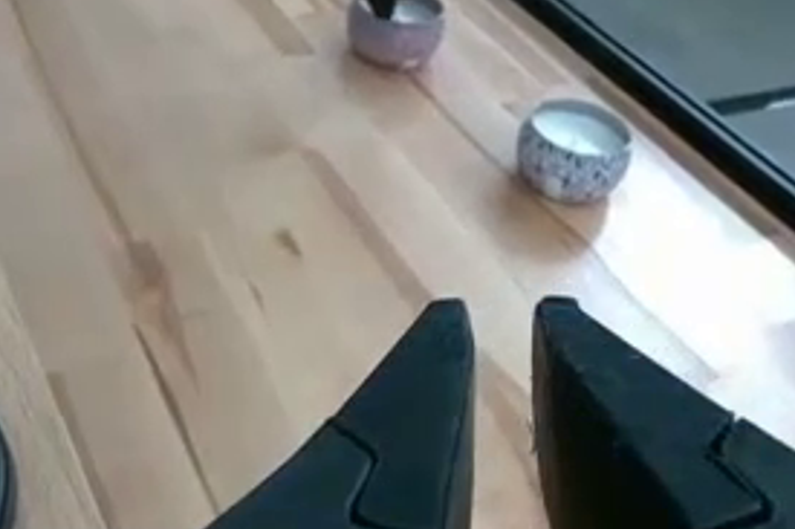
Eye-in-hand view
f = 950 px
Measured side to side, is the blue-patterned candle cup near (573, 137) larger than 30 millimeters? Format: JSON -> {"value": true}
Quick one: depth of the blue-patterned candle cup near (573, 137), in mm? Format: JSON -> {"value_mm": 517}
